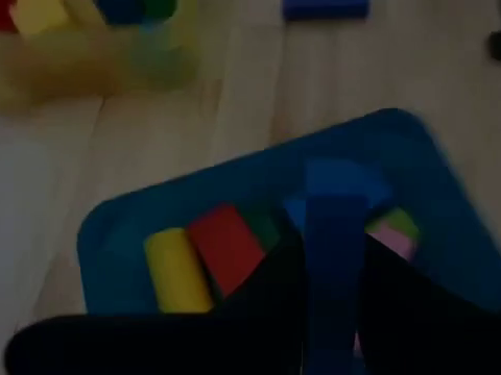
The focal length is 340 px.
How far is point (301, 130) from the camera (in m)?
0.259
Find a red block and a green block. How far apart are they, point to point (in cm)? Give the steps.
Red block: pixel (229, 248), depth: about 18.1 cm
Green block: pixel (398, 219), depth: about 19.1 cm
Offset across the image: about 9.4 cm
Depth offset = 19.1 - 18.1 = 1.0 cm
Straight-line distance = sqrt(offset across the image^2 + depth offset^2) = sqrt(9.4^2 + 1.0^2) = 9.5 cm
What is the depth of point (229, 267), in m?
0.178
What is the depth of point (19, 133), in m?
0.266
